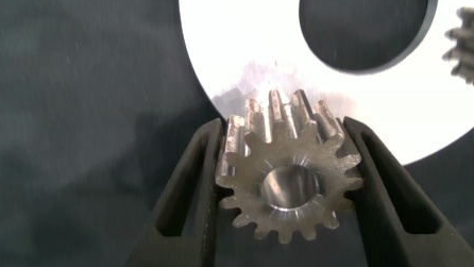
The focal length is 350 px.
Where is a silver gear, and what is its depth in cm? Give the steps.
Position in the image: (288, 180)
Opposite edges: (216, 174), (359, 157)
Apparent span = sqrt((359 - 216)^2 + (174 - 157)^2) = 144 px
Physical span: about 4.0 cm
Distance = focal length * physical span / apparent span = 350 * 4.0 / 144 = 9.7 cm
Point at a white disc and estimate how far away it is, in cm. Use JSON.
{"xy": [255, 33], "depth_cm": 13.0}
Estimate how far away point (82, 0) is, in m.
0.129
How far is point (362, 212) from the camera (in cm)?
9.6
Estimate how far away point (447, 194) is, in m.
0.161
